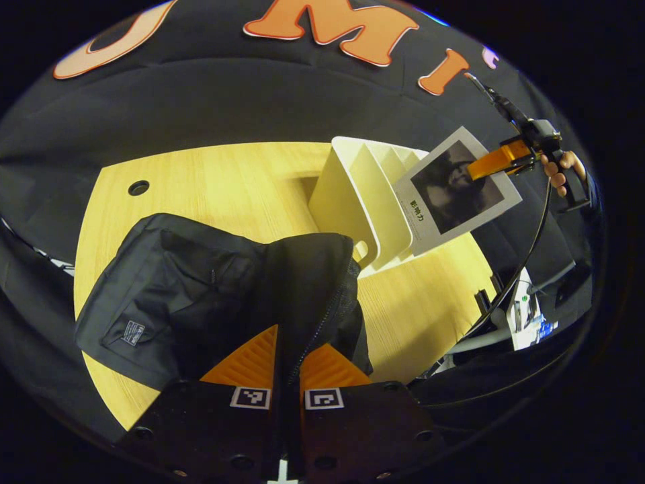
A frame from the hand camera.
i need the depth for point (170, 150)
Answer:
Approximately 45.4 centimeters.
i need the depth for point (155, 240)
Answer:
Approximately 28.5 centimeters.
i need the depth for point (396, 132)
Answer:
Approximately 64.4 centimeters.
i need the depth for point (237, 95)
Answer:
Approximately 37.1 centimeters.
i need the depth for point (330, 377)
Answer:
Approximately 8.1 centimeters.
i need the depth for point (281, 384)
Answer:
Approximately 7.4 centimeters.
